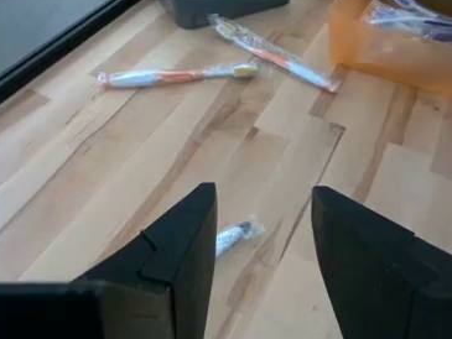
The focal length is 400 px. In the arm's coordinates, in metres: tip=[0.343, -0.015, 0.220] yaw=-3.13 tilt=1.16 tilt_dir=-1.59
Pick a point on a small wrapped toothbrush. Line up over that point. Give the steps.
Small wrapped toothbrush: at (233, 238)
Where the gripper would land: below the image
Gap right in the image ≈ 0.004 m
Gap up in the image ≈ 0.112 m
Image right, in the arm's axes = (cos(yaw), sin(yaw)) = (cos(-3.13), sin(-3.13)) = (-1.000, -0.012)
Image up, in the arm's axes = (-sin(yaw), cos(yaw)) = (0.012, -1.000)
Move = gap right · image right + gap up · image up = 0.004 · (-1.000, -0.012) + 0.112 · (0.012, -1.000) = (-0.003, -0.112) m
Target = tip + move = (0.343, -0.015) + (-0.003, -0.112) = (0.340, -0.127) m
Distance to move = √((-0.003)² + (-0.112)²) = 0.112 m
Lined up before moving (within 0.02 m)? 0.112 ≥ 0.02, so no
